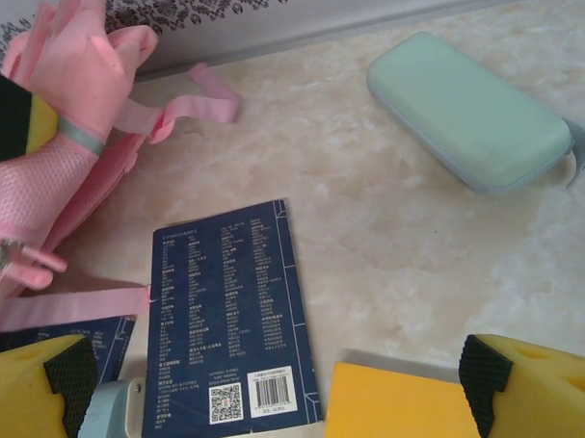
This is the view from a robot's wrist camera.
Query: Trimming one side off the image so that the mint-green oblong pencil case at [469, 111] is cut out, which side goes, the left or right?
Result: right
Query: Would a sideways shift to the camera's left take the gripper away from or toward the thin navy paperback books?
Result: toward
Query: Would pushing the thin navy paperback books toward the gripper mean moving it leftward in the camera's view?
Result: no
